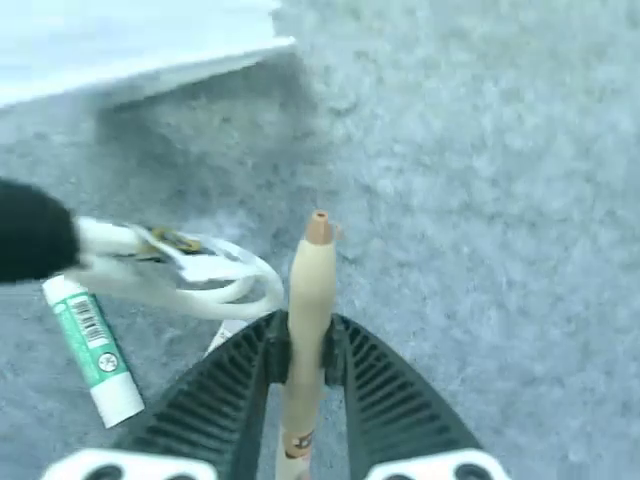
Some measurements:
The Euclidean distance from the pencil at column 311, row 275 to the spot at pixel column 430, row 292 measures 0.12 metres.
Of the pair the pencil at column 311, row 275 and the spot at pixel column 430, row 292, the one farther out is the spot at pixel column 430, row 292.
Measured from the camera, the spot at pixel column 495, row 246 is 0.21 metres away.
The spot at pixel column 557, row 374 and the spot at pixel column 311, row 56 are 0.19 metres apart.
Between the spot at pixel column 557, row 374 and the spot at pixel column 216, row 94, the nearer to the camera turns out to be the spot at pixel column 557, row 374.
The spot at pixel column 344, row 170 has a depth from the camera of 0.22 metres.
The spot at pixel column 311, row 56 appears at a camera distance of 0.23 metres.
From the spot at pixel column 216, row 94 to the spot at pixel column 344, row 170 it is 0.08 metres.
